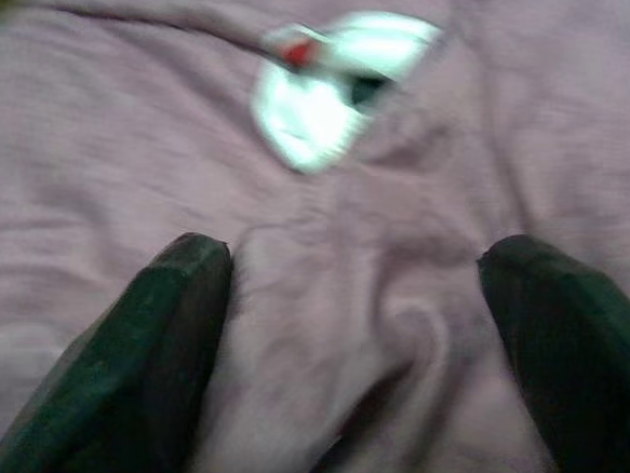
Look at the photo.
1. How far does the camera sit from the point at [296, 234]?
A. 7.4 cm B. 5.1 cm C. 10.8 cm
C
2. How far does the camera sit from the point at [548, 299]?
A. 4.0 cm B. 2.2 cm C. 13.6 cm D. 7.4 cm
D
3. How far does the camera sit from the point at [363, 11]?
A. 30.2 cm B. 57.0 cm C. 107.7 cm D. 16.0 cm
D
